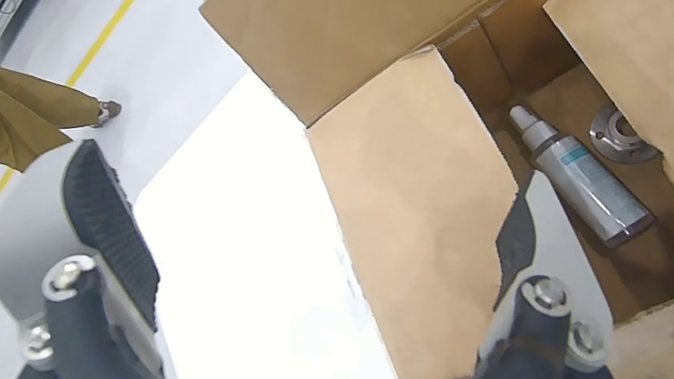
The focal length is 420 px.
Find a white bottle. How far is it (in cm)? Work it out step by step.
Pixel: (584, 182)
Edges: (516, 106), (634, 235)
Apparent size = √((634 - 516)² + (235 - 106)²) = 175 px
Physical size ≈ 13.9 cm
Depth = focal length × physical size / apparent size = 420 × 13.9 / 175 = 33.4 cm
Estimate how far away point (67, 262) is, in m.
0.084
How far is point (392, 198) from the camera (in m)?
0.281
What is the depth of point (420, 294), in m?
0.258
